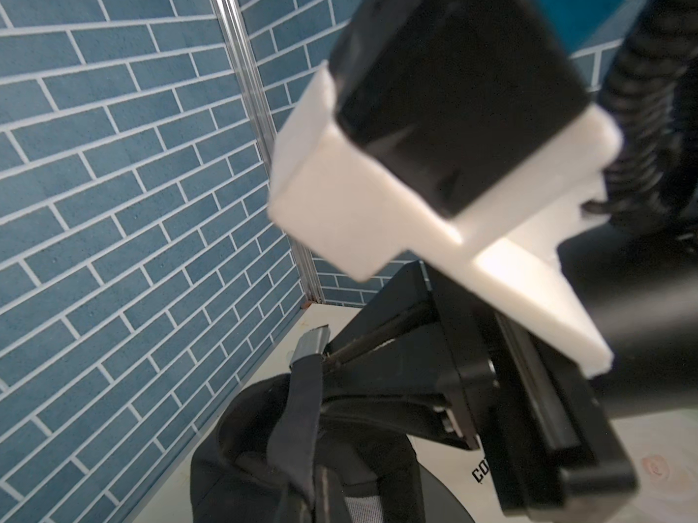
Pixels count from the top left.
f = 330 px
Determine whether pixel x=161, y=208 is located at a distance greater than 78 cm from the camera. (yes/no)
no
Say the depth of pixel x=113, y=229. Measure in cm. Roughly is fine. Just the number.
46
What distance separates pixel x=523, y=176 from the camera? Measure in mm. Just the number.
59
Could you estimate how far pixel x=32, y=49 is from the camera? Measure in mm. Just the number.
381
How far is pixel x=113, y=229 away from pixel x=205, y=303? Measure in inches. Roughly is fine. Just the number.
8
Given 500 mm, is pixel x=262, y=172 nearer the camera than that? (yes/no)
no
